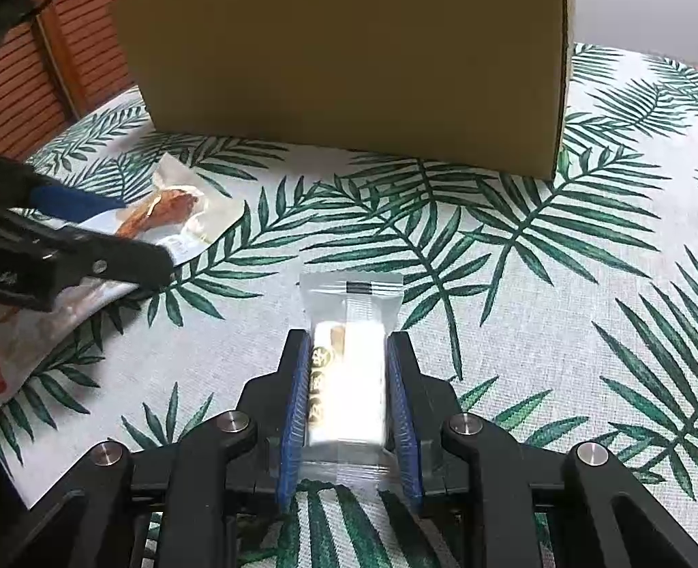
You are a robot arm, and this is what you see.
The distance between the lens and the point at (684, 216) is 0.151 m.
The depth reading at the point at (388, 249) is 0.173 m.
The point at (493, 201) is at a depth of 0.183 m.
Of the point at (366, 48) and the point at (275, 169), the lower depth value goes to the point at (366, 48).
